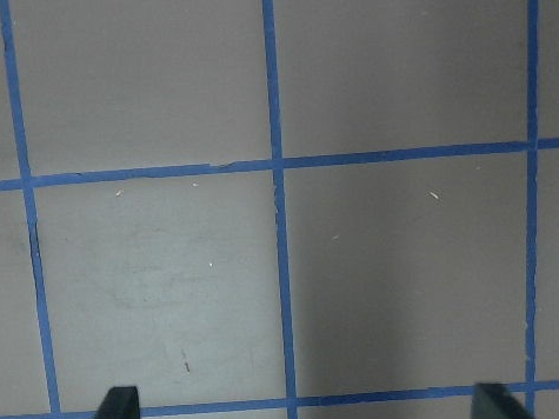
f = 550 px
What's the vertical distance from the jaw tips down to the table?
379 millimeters.
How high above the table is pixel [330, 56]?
0 millimeters.
